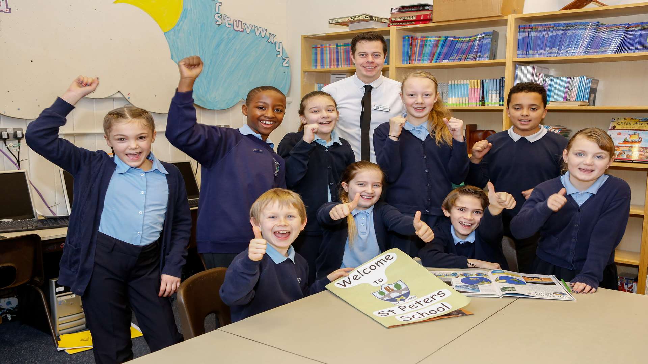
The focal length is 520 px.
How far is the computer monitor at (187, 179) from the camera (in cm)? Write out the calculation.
Opposite edges: (180, 162), (197, 198)
Actual size ≈ 31.3 cm
Size in the image = √((197 - 180)² + (198 - 162)²) = 40 px
Depth = focal length × actual size / size in the image = 520 × 31.3 / 40 = 406.9 cm
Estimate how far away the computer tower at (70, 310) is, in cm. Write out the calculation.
Opposite edges: (57, 278), (68, 333)
Actual size ≈ 34.8 cm
Size in the image = √((68 - 57)² + (333 - 278)²) = 56 px
Depth = focal length × actual size / size in the image = 520 × 34.8 / 56 = 323.1 cm
